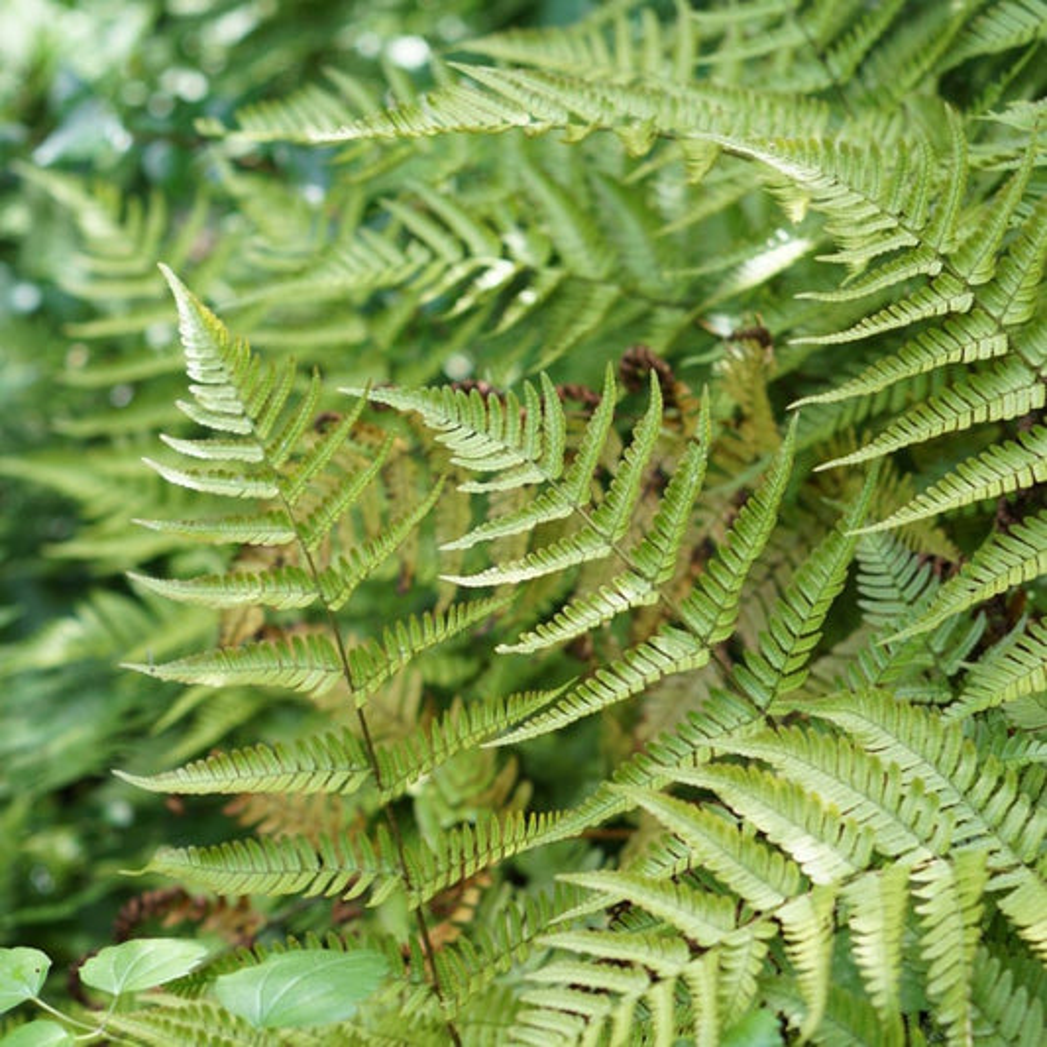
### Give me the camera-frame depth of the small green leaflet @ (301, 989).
Approximately 60.6 cm.

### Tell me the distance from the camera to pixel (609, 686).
Approximately 66.3 cm.

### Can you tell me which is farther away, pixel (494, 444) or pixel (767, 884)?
Pixel (494, 444).

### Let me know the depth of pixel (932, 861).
Approximately 57.6 cm.

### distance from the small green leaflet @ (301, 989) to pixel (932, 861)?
Approximately 22.4 cm.

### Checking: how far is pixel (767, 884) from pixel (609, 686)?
Approximately 11.5 cm.

